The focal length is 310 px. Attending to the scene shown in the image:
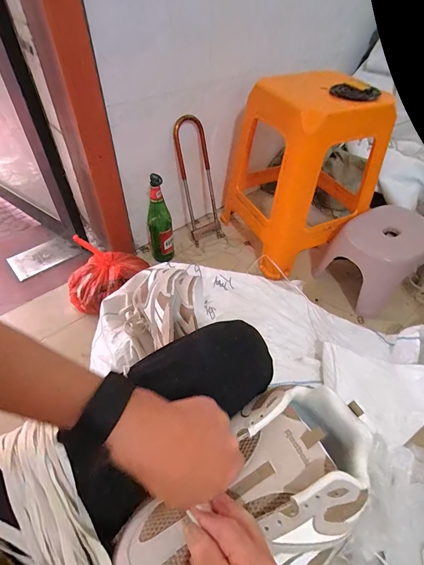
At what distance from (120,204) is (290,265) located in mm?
576

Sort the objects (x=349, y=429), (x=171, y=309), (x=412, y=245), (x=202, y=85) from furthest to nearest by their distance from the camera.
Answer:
(x=202, y=85), (x=412, y=245), (x=171, y=309), (x=349, y=429)

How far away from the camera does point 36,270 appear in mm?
943

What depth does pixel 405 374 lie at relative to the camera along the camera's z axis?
712 mm

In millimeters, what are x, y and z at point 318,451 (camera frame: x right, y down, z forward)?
(102, 162, 301)

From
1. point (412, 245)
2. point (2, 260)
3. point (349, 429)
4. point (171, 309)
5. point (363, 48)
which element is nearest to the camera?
point (349, 429)

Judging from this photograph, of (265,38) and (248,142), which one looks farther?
(265,38)

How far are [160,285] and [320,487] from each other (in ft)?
1.485

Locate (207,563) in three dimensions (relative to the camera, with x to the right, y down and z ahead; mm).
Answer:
(-3, 193, 215)

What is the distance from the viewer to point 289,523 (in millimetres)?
263

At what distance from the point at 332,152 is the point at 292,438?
1.137m

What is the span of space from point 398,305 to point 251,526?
0.864 metres

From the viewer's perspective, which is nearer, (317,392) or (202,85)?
(317,392)

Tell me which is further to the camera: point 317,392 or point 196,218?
point 196,218

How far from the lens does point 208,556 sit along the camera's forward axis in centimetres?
22.0

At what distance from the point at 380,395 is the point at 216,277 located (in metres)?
0.460

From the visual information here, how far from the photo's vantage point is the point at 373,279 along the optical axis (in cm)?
87.4

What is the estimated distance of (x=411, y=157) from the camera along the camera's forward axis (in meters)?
1.192

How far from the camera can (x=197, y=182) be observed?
106.6cm

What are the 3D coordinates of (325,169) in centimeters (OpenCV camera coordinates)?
(42.6, -42.2, 117.6)

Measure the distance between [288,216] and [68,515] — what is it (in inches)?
30.30

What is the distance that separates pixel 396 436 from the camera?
64.3cm

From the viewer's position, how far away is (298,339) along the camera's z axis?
0.768 m
